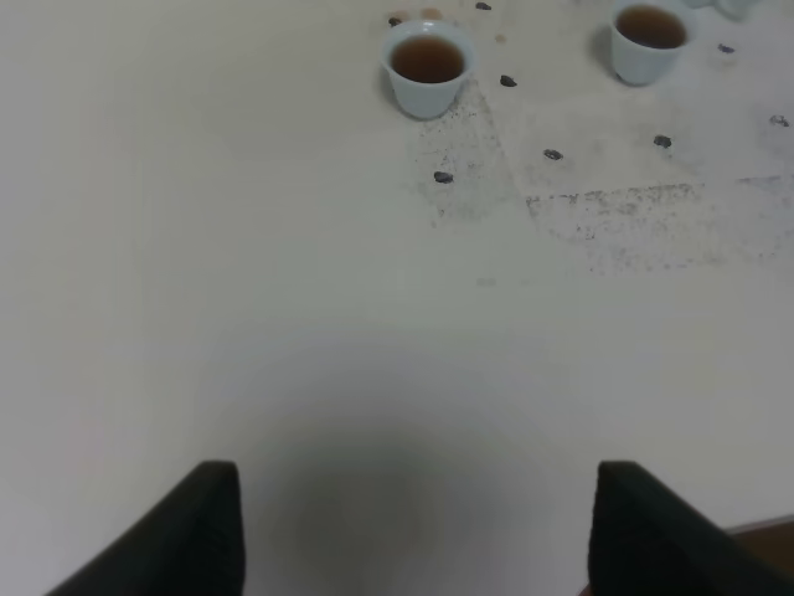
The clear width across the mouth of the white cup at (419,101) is 4.9 cm.
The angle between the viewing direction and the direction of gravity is 33 degrees.
